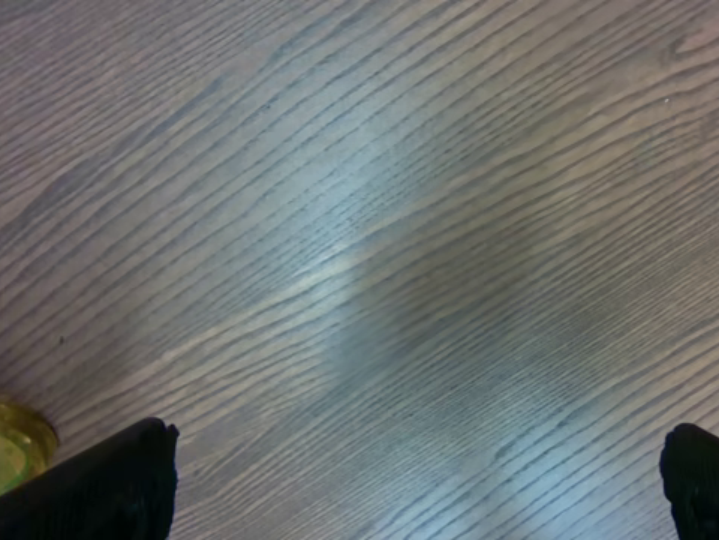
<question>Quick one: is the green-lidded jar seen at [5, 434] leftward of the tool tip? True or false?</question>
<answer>True.</answer>
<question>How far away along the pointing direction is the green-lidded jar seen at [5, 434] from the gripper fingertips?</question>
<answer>136 millimeters.</answer>
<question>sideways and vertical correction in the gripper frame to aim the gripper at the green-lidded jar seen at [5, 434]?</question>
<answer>Left: 243 millimeters / down: 129 millimeters.</answer>
